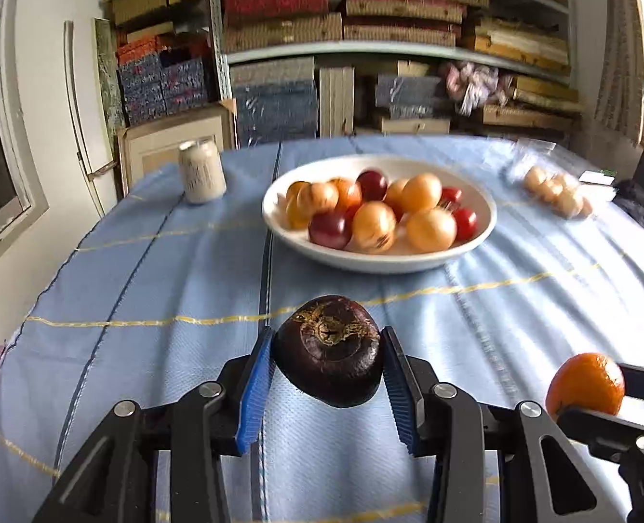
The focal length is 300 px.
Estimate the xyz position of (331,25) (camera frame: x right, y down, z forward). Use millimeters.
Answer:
(36, -1030, 995)

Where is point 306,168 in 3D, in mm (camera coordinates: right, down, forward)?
(-21, -128, 394)

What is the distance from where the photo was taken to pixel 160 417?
2.69 inches

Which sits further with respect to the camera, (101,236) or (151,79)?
(151,79)

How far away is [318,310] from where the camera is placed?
0.402ft

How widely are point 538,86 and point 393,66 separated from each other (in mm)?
793

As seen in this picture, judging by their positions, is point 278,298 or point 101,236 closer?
point 278,298

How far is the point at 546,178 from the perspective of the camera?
37.7cm

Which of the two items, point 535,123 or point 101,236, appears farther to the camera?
point 535,123

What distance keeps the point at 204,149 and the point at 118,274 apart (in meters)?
0.210

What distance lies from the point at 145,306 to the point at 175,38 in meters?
1.746

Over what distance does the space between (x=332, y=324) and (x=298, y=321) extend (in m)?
0.014

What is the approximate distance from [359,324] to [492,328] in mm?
150

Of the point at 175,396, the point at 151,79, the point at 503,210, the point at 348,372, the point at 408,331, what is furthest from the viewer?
the point at 151,79

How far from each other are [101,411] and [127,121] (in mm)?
1681

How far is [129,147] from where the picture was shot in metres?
1.187

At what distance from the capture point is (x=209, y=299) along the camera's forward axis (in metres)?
0.253

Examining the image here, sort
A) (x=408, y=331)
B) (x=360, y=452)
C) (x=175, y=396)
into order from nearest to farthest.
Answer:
(x=360, y=452) < (x=175, y=396) < (x=408, y=331)

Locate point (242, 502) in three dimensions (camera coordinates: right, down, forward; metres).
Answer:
(-0.044, 0.131, 0.118)

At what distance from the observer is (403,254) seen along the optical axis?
0.271m

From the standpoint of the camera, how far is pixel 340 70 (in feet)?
3.827

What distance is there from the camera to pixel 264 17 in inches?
35.75

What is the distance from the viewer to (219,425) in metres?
0.067
